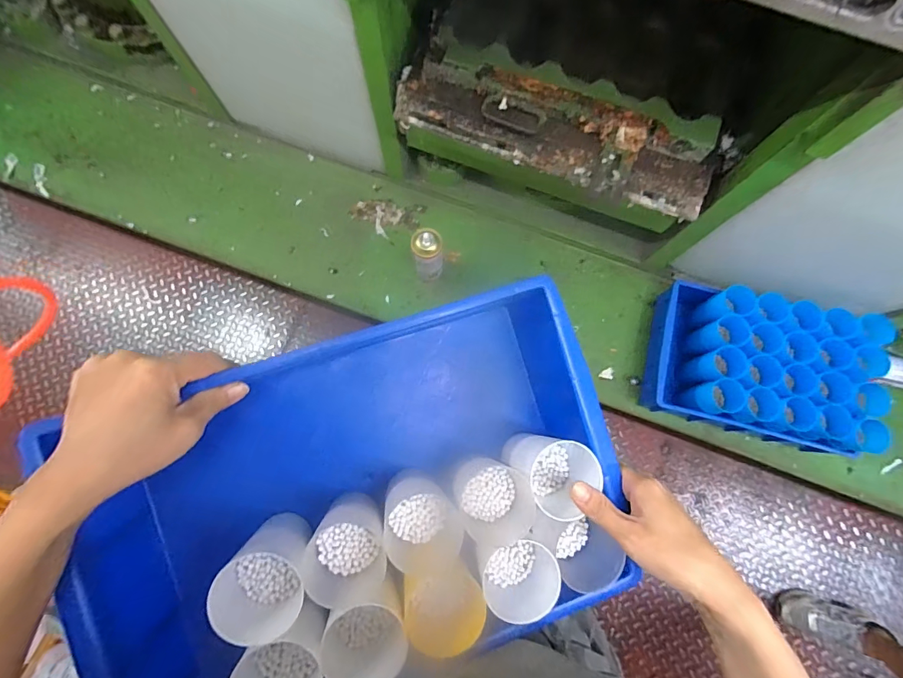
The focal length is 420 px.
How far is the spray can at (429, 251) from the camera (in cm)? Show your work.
Edge pixels: (422, 228), (431, 279)
Physical size ≈ 11.2 cm
Size in the image = √((431 - 422)² + (279 - 228)²) = 52 px
Distance = focal length × physical size / size in the image = 420 × 11.2 / 52 = 90.5 cm
